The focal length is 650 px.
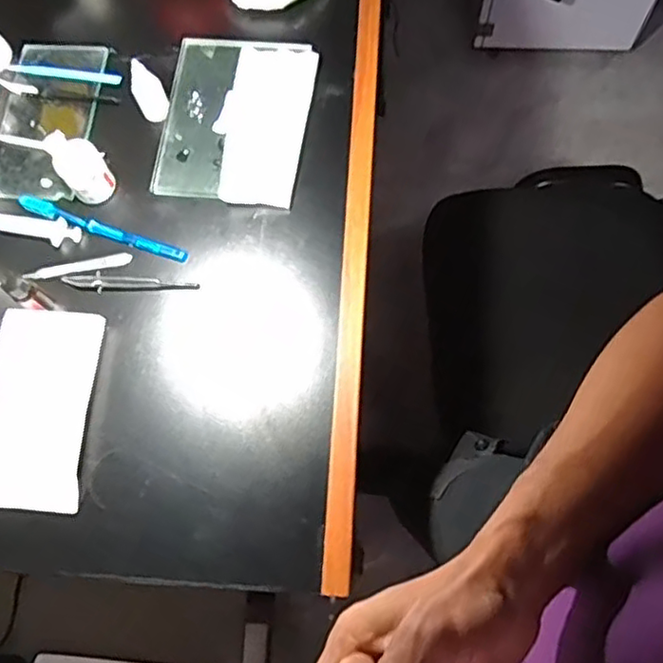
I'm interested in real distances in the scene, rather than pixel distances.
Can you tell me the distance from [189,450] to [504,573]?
0.359m

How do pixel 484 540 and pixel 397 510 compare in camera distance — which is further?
pixel 397 510

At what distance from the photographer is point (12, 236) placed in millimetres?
682

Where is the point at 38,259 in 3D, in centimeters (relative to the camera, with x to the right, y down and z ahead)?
(-30.5, -7.4, 68.1)

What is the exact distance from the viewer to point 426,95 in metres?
1.687

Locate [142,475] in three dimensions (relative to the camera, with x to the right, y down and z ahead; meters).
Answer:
(-0.174, 0.133, 0.596)

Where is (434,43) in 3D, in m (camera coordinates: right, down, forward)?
(0.253, -0.708, 1.617)

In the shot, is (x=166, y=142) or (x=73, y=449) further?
(x=166, y=142)

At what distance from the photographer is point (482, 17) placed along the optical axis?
157.2cm

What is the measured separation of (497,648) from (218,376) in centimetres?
39.4

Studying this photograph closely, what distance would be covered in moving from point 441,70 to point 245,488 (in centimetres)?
138.1

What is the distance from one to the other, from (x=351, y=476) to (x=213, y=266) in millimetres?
256

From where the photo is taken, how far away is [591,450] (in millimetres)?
354

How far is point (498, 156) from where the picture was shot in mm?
1624

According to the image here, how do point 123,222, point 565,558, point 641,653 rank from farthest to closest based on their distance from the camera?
point 123,222 > point 565,558 > point 641,653

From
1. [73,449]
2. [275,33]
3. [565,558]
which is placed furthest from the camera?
[275,33]

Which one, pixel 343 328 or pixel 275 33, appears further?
pixel 275 33

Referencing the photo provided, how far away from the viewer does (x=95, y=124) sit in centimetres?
73.8

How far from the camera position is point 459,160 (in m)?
1.783

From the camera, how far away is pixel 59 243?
26.77 inches

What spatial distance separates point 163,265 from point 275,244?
0.116 metres

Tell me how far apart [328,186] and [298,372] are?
8.12 inches

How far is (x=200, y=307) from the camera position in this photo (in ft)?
2.150
